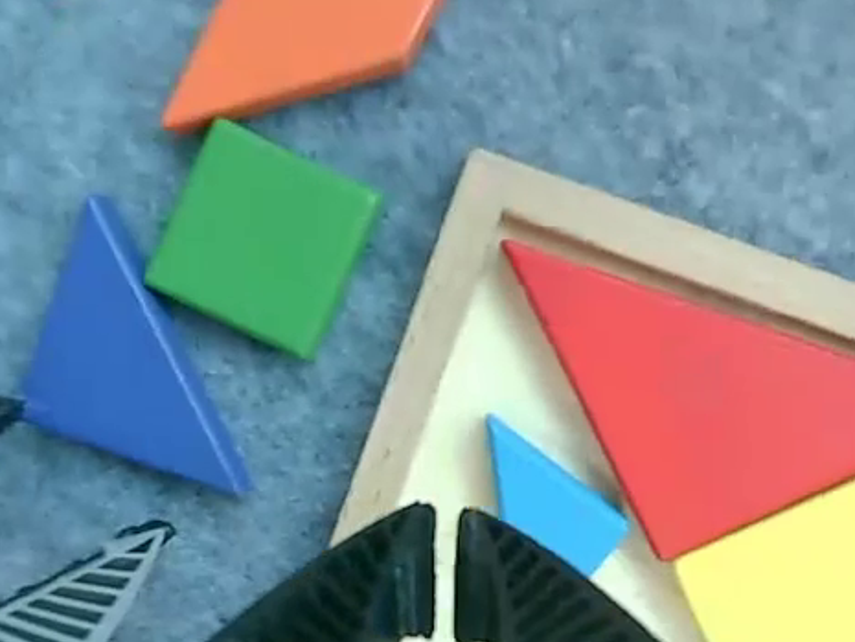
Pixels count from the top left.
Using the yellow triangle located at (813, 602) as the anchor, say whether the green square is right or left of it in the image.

left

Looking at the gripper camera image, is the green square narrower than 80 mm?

yes

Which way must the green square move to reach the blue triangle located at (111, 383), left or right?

left

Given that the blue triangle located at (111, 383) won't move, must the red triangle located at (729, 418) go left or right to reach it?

left

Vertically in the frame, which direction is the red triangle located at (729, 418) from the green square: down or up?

down

